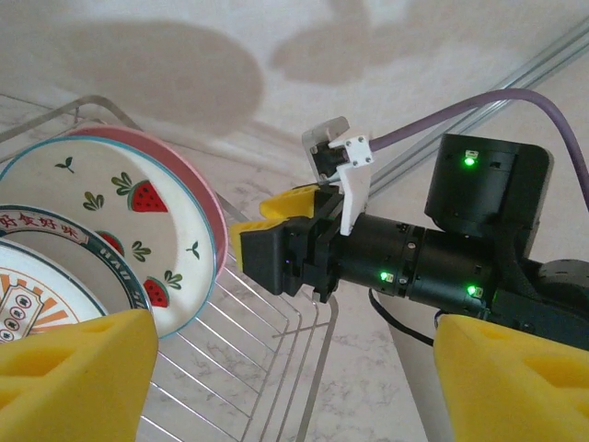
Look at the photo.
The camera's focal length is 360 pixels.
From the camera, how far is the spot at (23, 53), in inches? Around 16.2 inches.
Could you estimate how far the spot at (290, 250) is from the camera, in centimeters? Roughly 26.9 centimeters from the viewpoint.
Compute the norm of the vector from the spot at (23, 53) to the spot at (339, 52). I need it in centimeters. I get 39.3 centimeters.
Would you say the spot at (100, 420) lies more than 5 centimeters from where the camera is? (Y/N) Y
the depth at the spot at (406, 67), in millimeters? Maybe 566 millimeters.
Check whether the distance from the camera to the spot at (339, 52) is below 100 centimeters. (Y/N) Y
